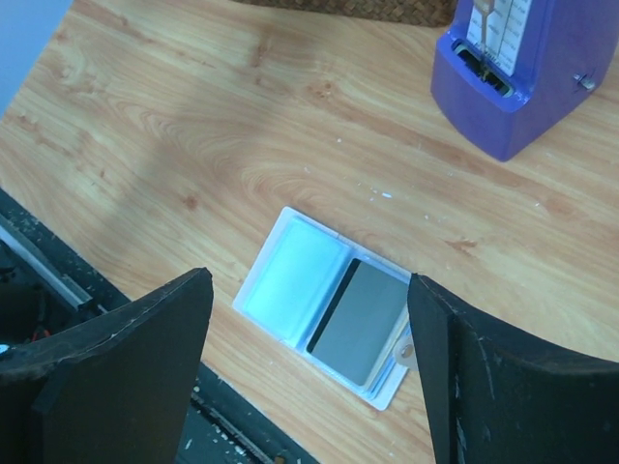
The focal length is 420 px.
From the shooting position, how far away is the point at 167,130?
455 millimetres

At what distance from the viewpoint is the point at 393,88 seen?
369mm

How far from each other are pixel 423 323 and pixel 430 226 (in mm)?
222

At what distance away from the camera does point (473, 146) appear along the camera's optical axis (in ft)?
1.093

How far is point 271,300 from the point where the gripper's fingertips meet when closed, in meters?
0.215

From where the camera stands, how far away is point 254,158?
40.6cm

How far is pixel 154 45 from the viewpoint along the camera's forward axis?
491 mm

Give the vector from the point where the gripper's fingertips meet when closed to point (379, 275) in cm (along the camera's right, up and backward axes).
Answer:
(5.6, -1.8, -17.9)

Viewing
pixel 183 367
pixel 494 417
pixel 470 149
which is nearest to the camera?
pixel 494 417

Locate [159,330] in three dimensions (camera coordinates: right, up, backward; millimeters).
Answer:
(-37, -24, -104)

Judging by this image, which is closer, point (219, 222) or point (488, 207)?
point (488, 207)

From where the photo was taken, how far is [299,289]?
35.1 cm

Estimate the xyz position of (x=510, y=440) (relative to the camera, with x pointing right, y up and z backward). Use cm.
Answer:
(3.2, -3.4, -6.5)

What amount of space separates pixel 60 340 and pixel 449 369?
85mm

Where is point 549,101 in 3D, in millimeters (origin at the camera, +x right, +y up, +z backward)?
(166, 90, -278)

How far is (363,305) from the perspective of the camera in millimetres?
328

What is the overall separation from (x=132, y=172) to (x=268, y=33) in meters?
0.210

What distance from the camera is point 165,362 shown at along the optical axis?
10.9cm

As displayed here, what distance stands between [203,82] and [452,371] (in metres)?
0.431

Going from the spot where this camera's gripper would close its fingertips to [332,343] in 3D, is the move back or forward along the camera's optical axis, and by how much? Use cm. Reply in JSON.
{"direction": "forward", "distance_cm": 18.0}

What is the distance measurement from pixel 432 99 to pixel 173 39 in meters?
0.312

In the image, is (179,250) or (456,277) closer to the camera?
(456,277)

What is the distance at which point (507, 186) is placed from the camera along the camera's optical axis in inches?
12.50

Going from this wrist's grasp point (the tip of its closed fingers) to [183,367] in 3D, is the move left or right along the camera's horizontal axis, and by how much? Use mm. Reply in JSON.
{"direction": "left", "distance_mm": 36}

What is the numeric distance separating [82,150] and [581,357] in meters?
0.542

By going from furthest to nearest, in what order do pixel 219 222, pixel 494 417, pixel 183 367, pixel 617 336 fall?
pixel 219 222 > pixel 617 336 > pixel 183 367 > pixel 494 417

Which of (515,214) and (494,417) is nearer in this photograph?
(494,417)
